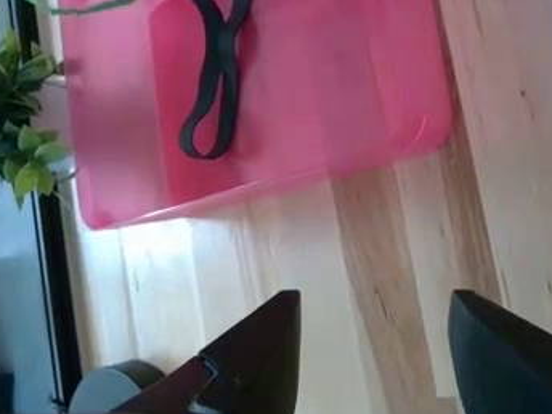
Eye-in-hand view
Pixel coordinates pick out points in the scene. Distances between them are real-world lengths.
The Euclidean distance from the spot at (0, 329) to the spot at (52, 202) measures 102.3 inches.
Taking the spot at (320, 263) as the reference, the spot at (0, 329) is farther away by 96.3 inches.
A string stretched from the spot at (270, 228) to the spot at (223, 355) would measure 10.5 inches.
